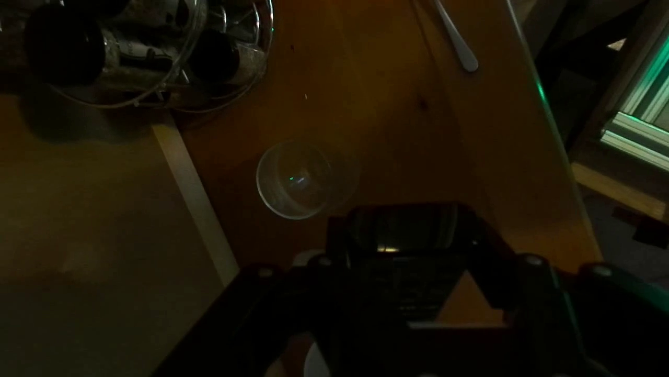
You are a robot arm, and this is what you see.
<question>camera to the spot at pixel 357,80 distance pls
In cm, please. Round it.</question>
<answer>42 centimeters</answer>
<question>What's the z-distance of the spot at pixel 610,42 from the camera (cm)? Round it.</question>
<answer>75 centimeters</answer>
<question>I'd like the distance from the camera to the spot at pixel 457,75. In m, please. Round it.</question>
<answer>0.39 meters</answer>
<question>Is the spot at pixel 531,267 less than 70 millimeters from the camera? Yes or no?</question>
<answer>no</answer>
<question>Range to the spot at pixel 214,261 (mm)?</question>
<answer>459 millimeters</answer>
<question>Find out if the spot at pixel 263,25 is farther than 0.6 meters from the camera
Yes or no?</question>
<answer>no</answer>
